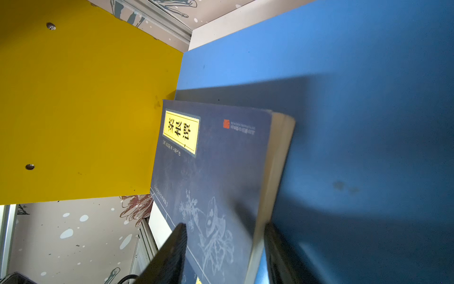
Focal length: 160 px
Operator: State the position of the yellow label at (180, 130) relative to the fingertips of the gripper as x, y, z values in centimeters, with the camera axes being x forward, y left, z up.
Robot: (7.4, 4.7, 5.9)
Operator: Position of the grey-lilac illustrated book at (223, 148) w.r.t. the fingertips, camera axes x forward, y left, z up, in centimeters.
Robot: (1.5, 0.1, 4.5)
